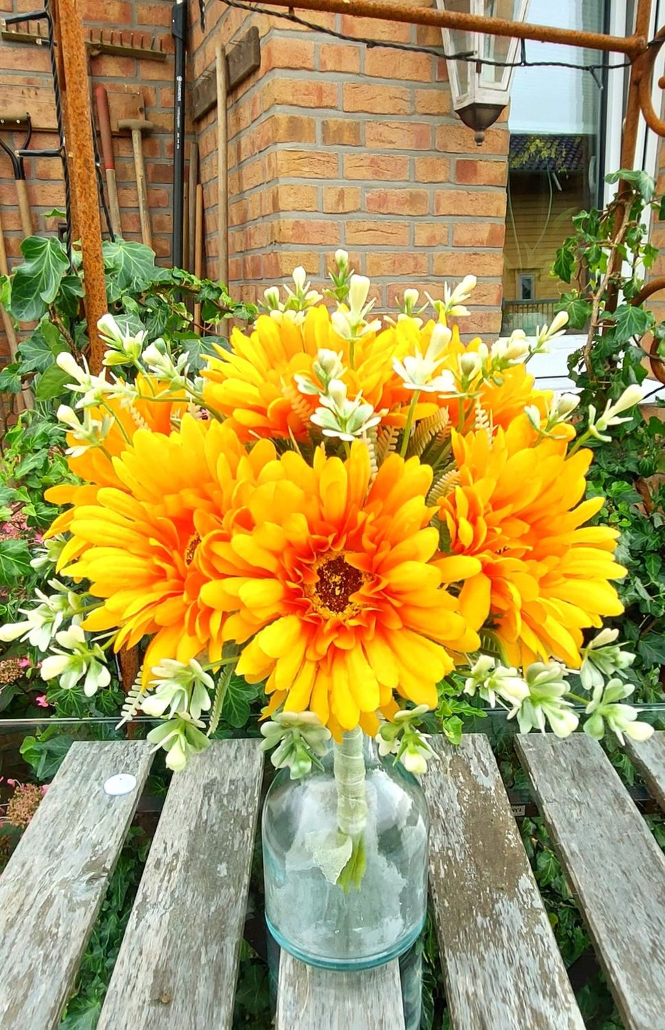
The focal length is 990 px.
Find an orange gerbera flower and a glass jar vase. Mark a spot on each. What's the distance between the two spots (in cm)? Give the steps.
Orange gerbera flower: at (339, 587), depth ≈ 51.3 cm
Glass jar vase: at (347, 858), depth ≈ 63.4 cm
Offset across the image ≈ 18.2 cm
Depth offset = 63.4 - 51.3 = 12.1 cm
Total distance = √(offset across the image² + depth offset²) = √(18.2² + 12.1²) = 21.9 cm
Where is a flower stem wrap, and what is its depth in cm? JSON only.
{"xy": [350, 783], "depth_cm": 62.9}
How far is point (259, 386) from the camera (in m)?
0.540
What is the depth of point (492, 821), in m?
0.801
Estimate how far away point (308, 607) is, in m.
0.502
